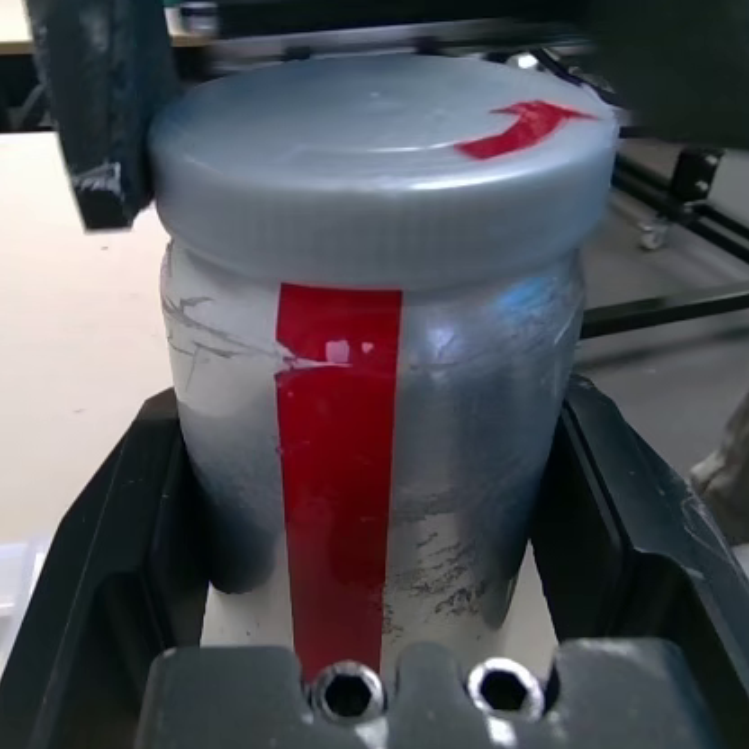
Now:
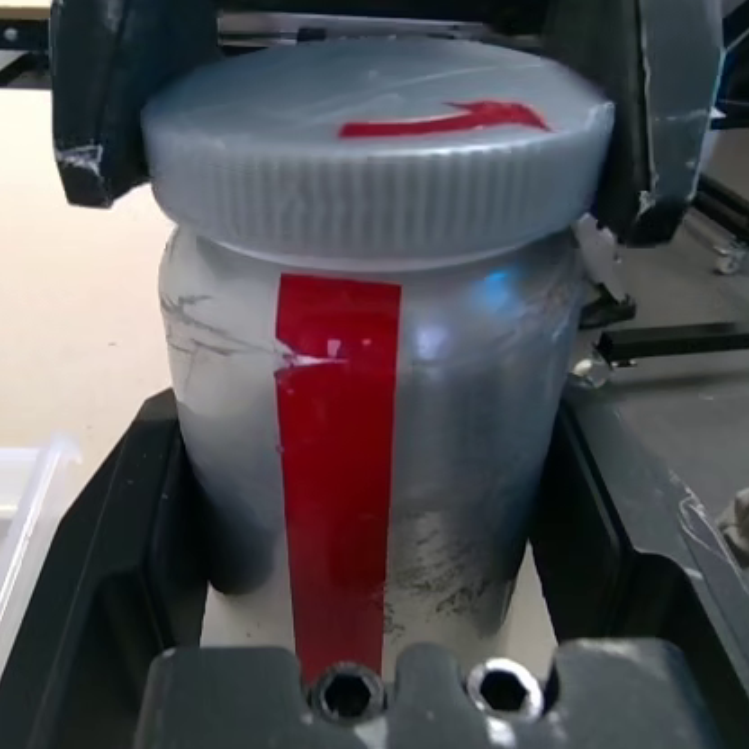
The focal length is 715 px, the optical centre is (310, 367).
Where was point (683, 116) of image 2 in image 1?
moved
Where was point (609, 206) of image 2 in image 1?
moved
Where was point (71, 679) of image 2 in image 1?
on the gripper
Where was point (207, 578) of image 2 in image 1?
on the gripper
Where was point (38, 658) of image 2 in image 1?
on the gripper
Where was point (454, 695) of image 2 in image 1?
on the gripper
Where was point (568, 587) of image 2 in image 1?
on the gripper
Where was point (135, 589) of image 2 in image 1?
on the gripper
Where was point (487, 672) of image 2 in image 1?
on the gripper
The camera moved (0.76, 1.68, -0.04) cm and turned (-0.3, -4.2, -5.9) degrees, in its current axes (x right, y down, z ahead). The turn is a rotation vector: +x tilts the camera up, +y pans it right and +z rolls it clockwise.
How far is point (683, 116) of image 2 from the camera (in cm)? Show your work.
Same point in image 1: it moved, so can't triangulate
Depth by eye ≈ 7.4 cm
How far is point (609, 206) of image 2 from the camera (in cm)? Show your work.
Same point in image 1: it moved, so can't triangulate
Depth by eye ≈ 8.0 cm
